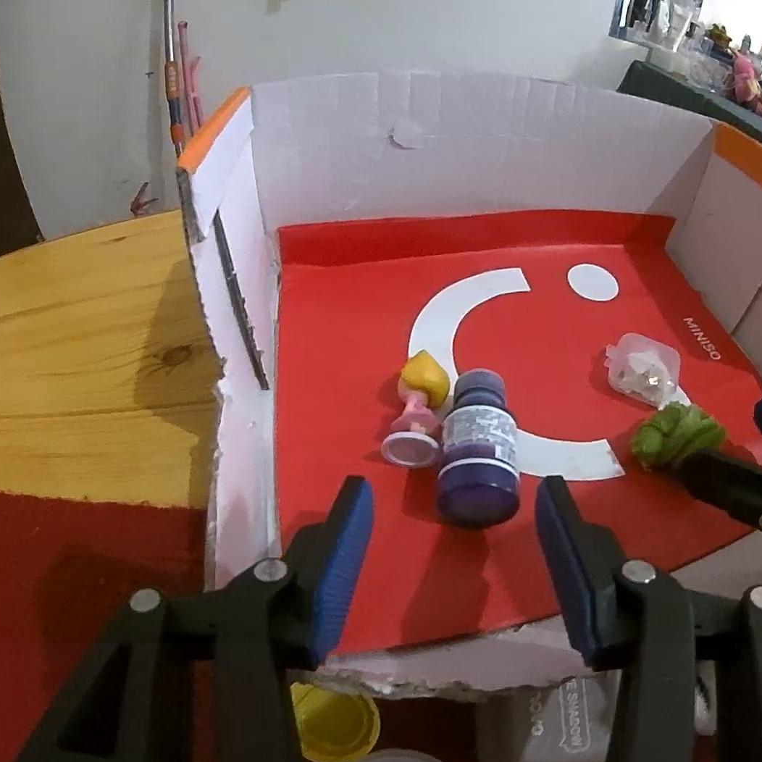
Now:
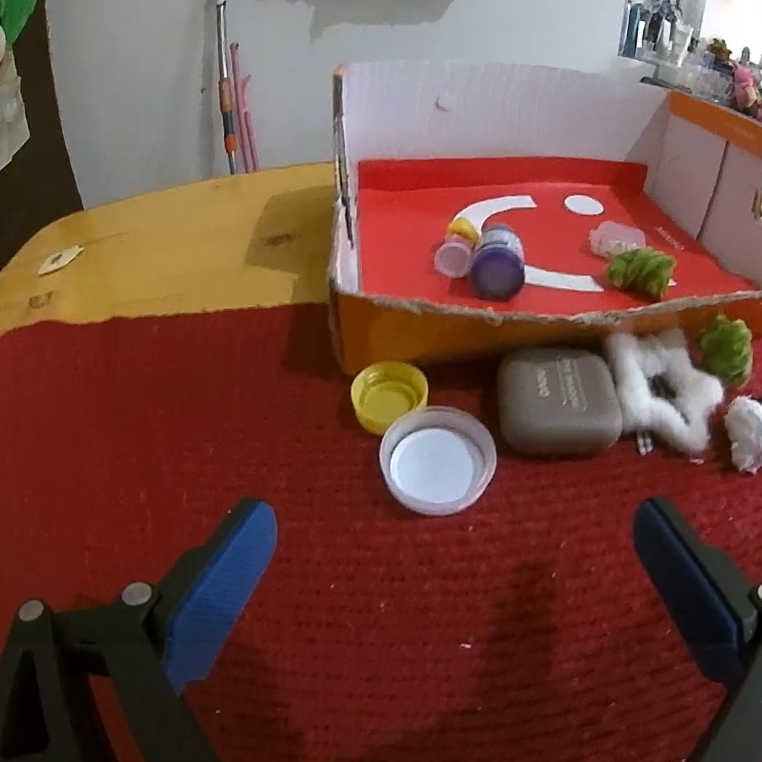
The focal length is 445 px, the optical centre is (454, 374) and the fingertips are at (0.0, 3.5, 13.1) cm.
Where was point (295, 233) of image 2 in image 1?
[196, 345]
